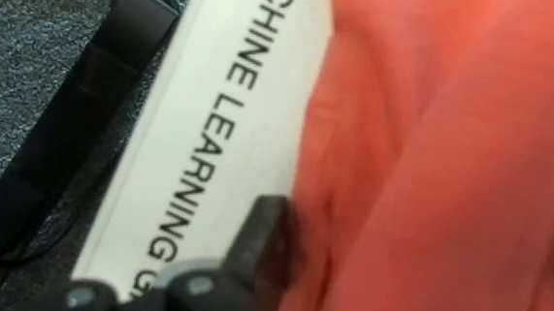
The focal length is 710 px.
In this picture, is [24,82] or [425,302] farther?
[24,82]

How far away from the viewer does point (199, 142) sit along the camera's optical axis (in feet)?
0.549

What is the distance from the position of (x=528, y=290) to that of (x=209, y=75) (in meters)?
0.085

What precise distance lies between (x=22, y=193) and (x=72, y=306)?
82.4 centimetres

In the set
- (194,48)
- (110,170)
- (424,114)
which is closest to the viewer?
(424,114)

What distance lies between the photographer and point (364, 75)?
0.153 metres

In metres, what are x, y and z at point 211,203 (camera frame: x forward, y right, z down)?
(0.169, -0.016, 0.011)

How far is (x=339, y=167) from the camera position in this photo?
6.11 inches

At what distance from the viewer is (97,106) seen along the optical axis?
0.931 metres

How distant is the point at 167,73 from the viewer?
16.7cm

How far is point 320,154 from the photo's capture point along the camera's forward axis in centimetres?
15.6

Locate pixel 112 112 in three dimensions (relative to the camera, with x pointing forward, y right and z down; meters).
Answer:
(0.934, -0.216, -0.056)

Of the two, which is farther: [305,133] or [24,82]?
[24,82]

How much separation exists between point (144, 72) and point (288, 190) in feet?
2.637

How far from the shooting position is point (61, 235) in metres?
0.979

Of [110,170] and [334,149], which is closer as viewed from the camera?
[334,149]

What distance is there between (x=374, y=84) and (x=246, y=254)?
4.9 cm

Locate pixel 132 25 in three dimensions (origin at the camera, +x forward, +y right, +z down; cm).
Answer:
(92.6, -18.8, -17.0)

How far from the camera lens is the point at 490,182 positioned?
14.0cm

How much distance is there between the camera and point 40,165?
3.059 ft

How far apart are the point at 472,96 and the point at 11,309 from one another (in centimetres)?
96.8

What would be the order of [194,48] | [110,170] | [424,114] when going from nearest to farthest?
[424,114] < [194,48] < [110,170]

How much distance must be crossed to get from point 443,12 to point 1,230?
29.77 inches
